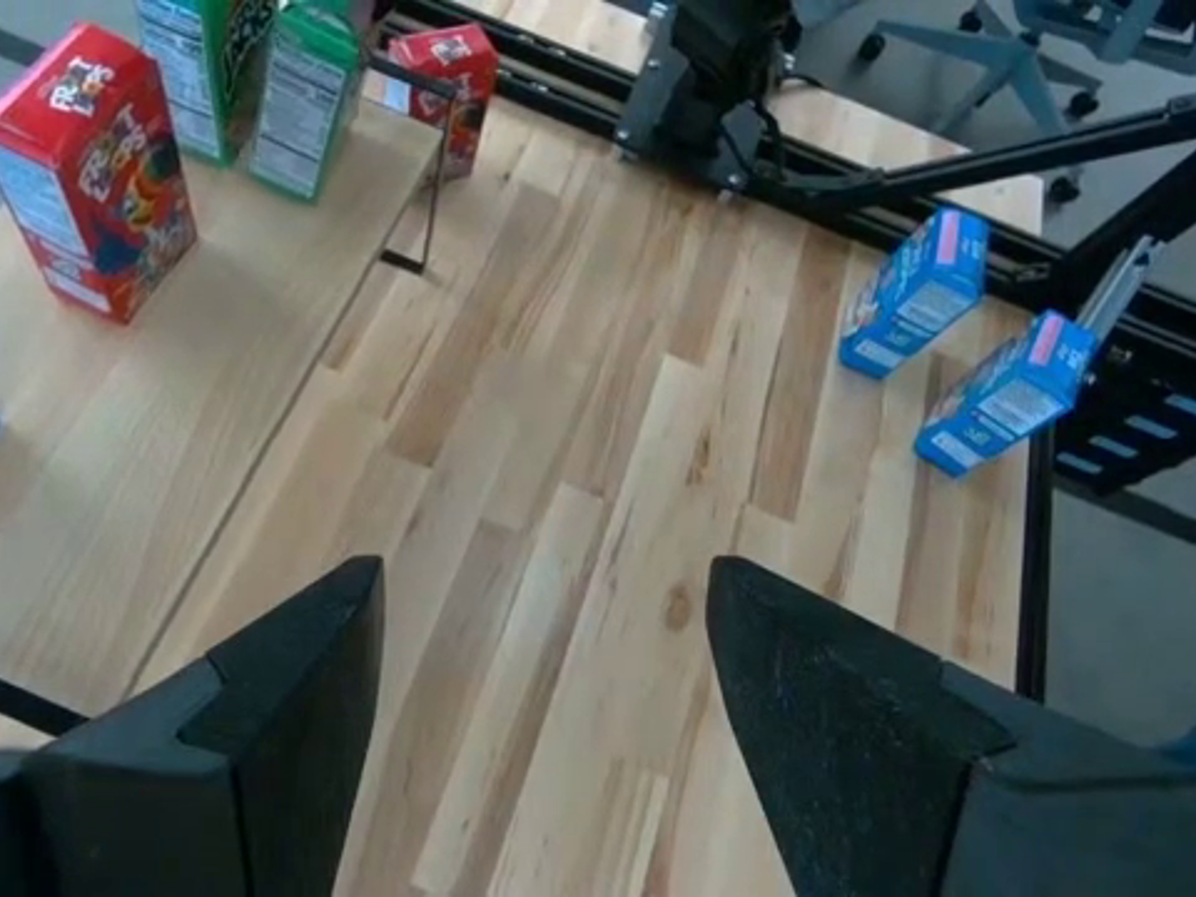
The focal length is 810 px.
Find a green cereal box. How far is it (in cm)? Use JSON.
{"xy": [215, 98], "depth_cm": 43.0}
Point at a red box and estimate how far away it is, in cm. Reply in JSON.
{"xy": [75, 145], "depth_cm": 32.7}
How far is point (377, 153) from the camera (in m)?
0.502
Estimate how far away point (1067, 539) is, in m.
1.664
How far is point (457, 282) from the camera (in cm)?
65.2
